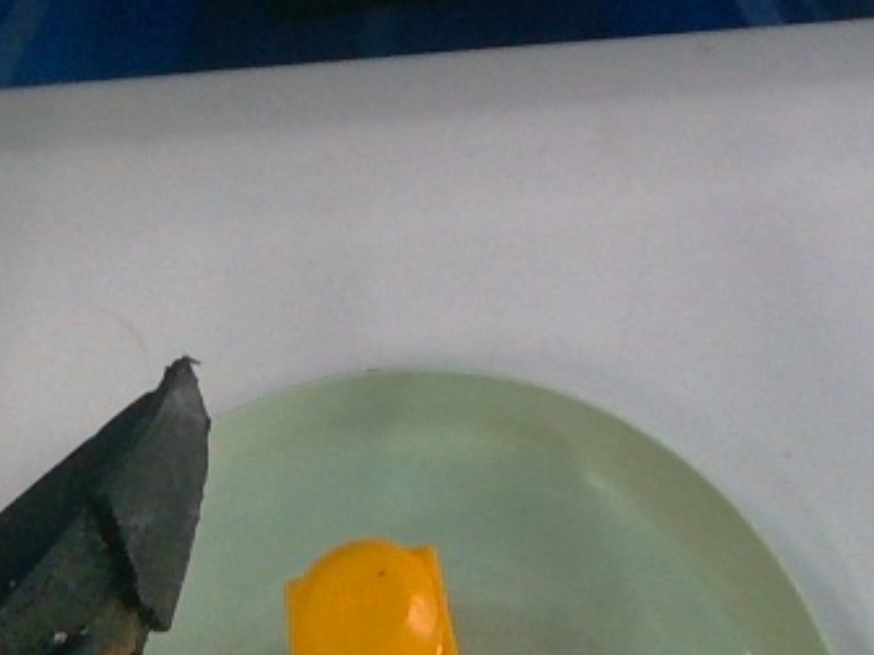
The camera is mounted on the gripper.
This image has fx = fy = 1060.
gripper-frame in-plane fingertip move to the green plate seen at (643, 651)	2 centimeters to the right; 13 centimeters down
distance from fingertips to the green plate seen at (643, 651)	15 centimeters
